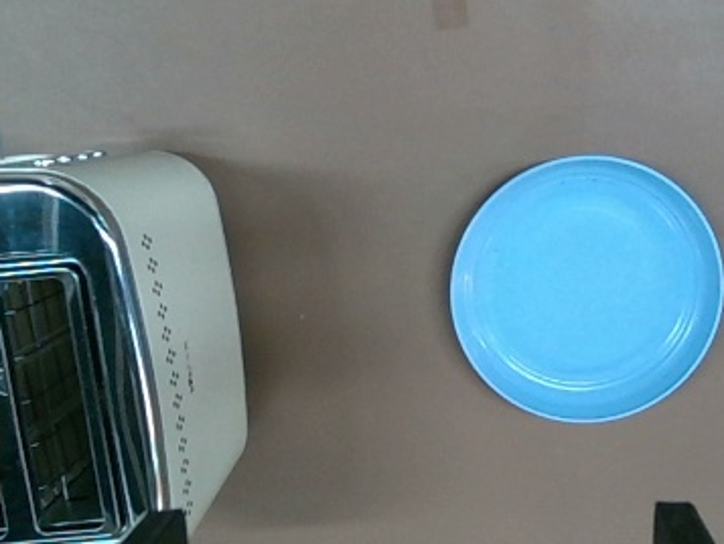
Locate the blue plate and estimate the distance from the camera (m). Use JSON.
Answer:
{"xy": [587, 287], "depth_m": 0.566}

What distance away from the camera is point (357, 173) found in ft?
1.887

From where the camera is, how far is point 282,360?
2.010 feet

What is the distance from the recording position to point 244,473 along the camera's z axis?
637 mm

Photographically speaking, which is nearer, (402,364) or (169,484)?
(169,484)

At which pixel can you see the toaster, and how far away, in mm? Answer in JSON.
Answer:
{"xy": [25, 360], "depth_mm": 449}

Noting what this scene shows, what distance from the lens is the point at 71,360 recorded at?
478 mm

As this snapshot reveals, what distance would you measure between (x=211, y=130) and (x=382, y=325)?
7.41 inches

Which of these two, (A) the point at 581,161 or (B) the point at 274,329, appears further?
(B) the point at 274,329

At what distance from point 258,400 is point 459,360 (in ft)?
0.512

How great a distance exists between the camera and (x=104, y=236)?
16.39 inches

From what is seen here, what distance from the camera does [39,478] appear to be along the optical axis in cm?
46.0

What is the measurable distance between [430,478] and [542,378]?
120 mm

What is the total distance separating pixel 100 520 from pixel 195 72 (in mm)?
301

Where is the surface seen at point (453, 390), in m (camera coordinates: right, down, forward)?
(0.070, 0.090, 0.603)

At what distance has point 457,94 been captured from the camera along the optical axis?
0.554 metres

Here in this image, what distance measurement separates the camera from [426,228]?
578 millimetres

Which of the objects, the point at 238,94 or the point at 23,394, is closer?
the point at 23,394

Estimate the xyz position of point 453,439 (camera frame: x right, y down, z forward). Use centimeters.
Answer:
(7.1, 12.9, 61.2)
